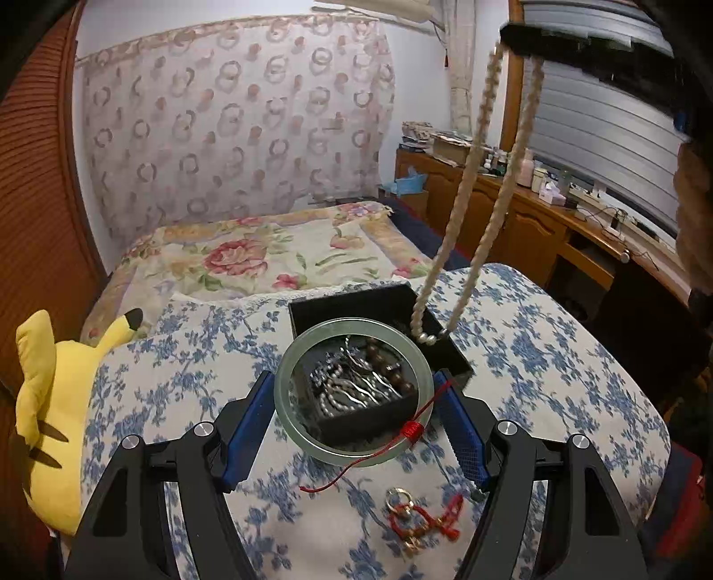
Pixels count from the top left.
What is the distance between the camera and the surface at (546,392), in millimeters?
Approximately 244 mm.

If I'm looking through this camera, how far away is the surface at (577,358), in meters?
About 0.28 m from the camera.

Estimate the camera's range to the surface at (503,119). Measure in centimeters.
141 cm, roughly.

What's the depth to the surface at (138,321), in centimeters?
It's 48 cm away.

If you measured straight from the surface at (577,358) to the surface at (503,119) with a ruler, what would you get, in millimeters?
Looks like 1930 mm.

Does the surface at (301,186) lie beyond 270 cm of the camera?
No

